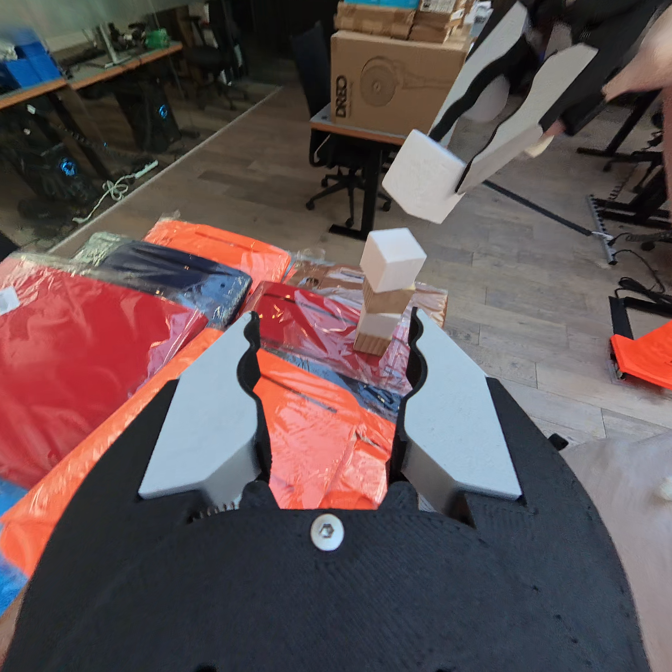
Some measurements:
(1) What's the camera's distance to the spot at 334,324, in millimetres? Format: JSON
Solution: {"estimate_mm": 482}
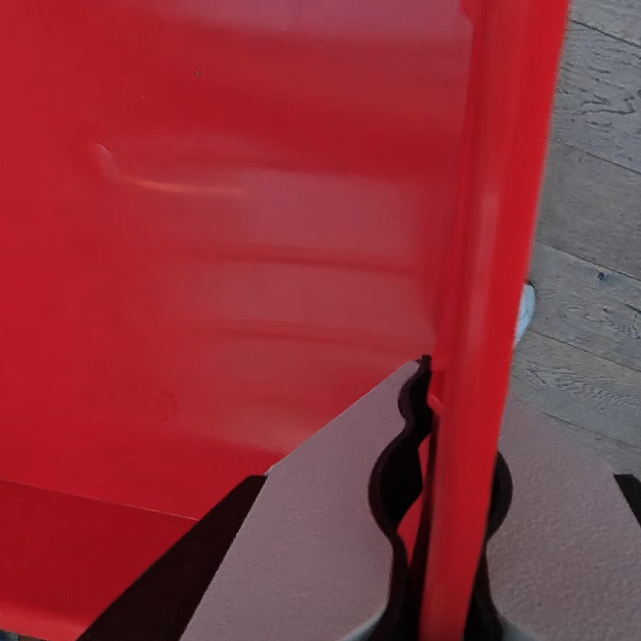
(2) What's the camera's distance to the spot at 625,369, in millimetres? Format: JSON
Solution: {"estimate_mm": 1058}
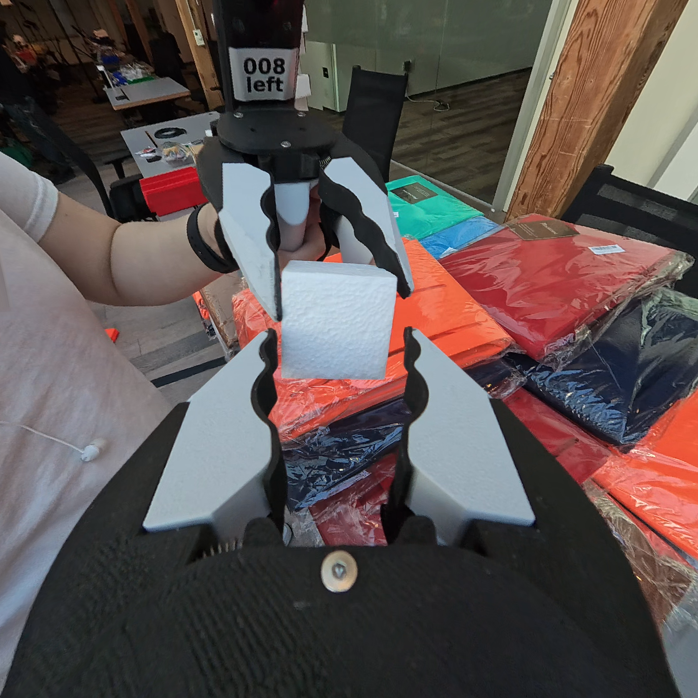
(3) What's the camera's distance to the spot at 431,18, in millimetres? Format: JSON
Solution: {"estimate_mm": 2573}
